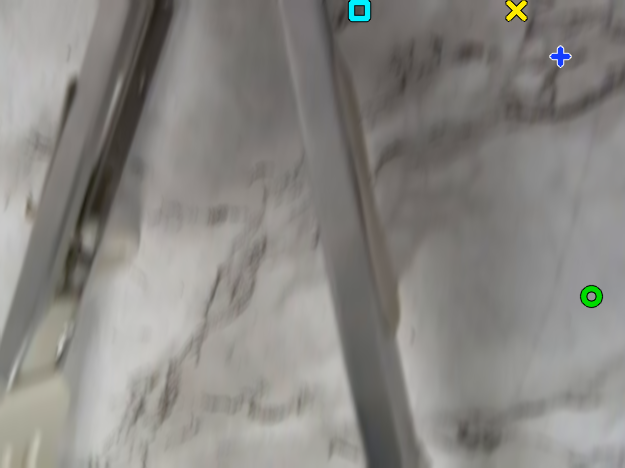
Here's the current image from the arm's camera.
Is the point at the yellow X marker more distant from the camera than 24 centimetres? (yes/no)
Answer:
no
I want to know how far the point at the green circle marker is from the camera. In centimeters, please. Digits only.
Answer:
12
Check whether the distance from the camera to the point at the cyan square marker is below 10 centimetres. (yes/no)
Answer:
no
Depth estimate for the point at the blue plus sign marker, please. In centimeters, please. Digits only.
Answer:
12
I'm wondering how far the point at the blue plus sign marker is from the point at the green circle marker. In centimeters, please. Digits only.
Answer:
5
